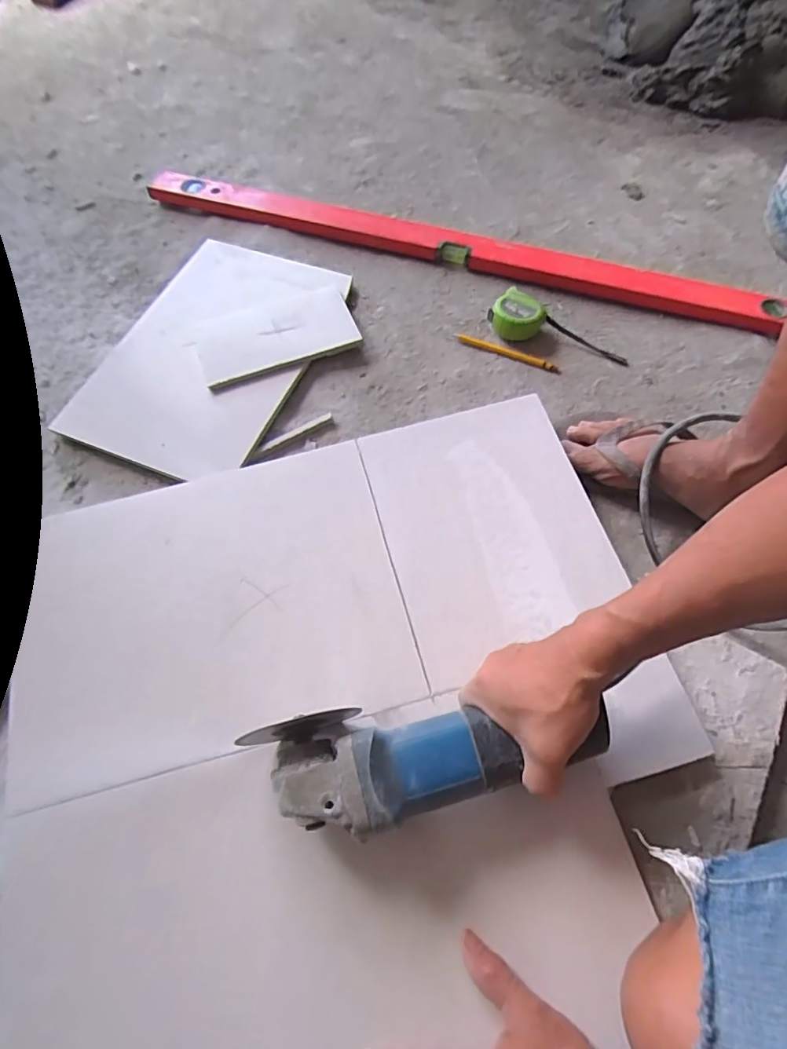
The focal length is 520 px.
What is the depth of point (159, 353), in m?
0.670
